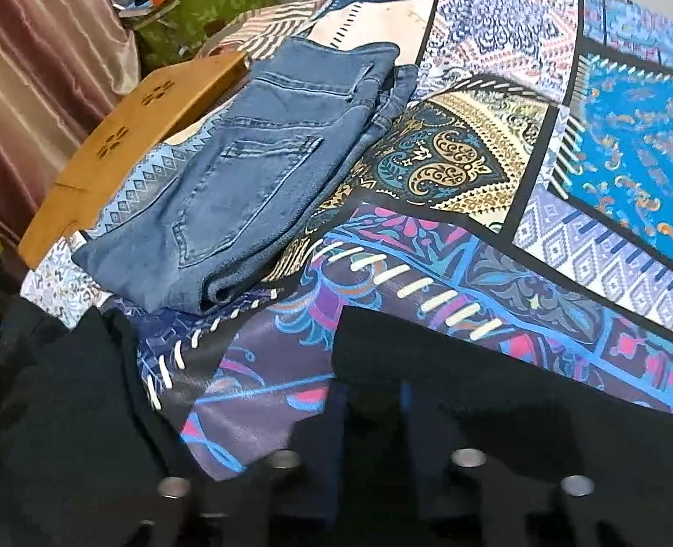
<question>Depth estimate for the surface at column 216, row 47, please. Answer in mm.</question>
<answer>Relative to the camera, the surface at column 216, row 47 sits at a depth of 696 mm.</answer>
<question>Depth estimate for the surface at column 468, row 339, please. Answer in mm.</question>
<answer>Relative to the camera, the surface at column 468, row 339 sits at a depth of 118 mm.</answer>
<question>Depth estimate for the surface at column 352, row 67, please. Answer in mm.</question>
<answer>Relative to the camera, the surface at column 352, row 67 sits at a depth of 302 mm.</answer>
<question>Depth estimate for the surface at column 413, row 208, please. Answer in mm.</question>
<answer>Relative to the camera, the surface at column 413, row 208 sits at a depth of 161 mm.</answer>
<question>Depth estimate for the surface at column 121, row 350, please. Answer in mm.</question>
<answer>Relative to the camera, the surface at column 121, row 350 sits at a depth of 141 mm.</answer>
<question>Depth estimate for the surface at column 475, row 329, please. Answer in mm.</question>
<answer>Relative to the camera, the surface at column 475, row 329 sits at a depth of 119 mm.</answer>
